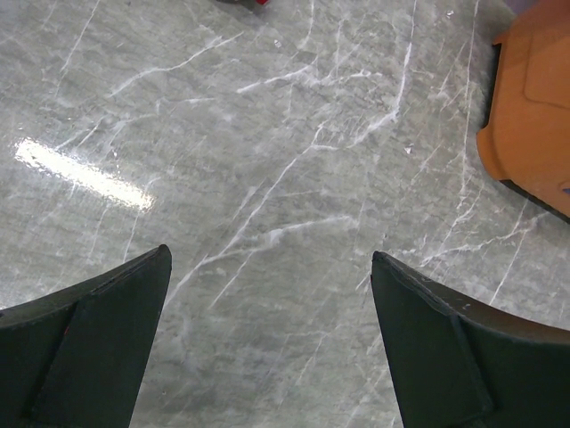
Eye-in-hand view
- How far does point (x=298, y=243) lie from the point of view of this shot? I need it in millimetres. Number only.
= 316
- What's the depth to point (x=341, y=92)? I need it in millimetres. Number only.
= 351
- What's the depth to point (x=41, y=209)? I need it in millimetres. Number only.
= 237
- which one is more distant point (x=108, y=182) or point (x=428, y=311)
= point (x=108, y=182)
- Compute the depth of point (x=378, y=52) in camera coordinates. I need it in millimetres. Number only.
= 376
- I want to know how far point (x=162, y=158) is from the camera. I need it in millimetres. Number only.
= 273
- Quick check: how far is point (x=108, y=182) from point (x=41, y=209)? I need it in millimetres. Number only.
= 46
- Using depth, how far is point (x=162, y=158) from point (x=341, y=92)? I need it in millimetres. Number only.
= 190
